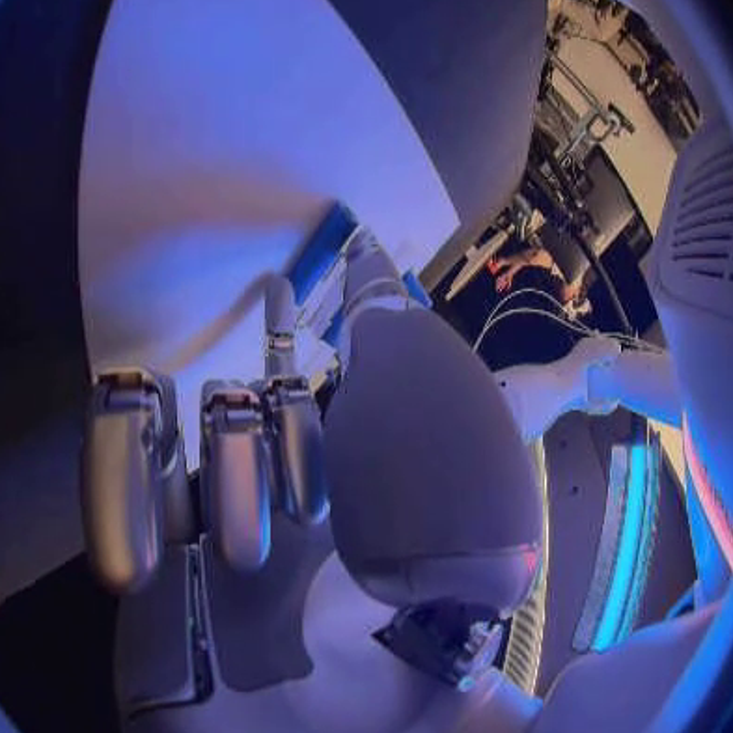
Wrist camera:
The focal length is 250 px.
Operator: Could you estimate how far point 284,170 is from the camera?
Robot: It's 8cm away.
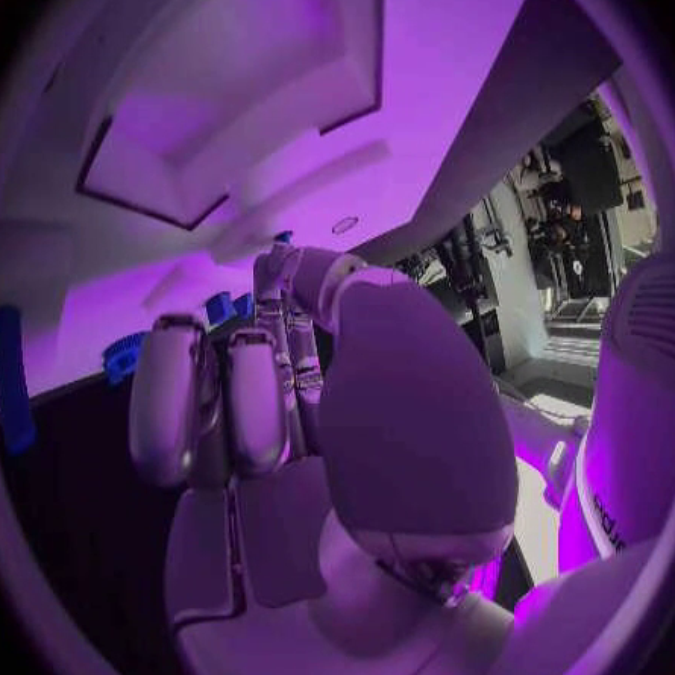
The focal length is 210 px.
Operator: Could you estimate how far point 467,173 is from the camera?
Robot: It's 15cm away.
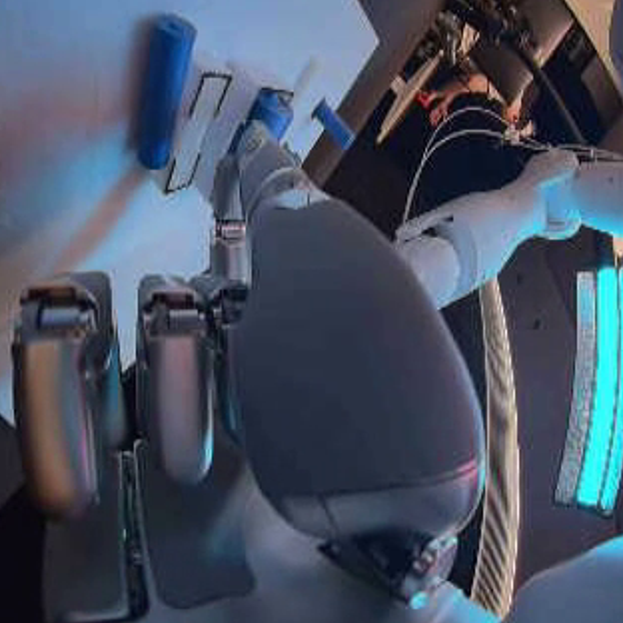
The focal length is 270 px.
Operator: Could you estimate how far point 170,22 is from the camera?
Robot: It's 6cm away.
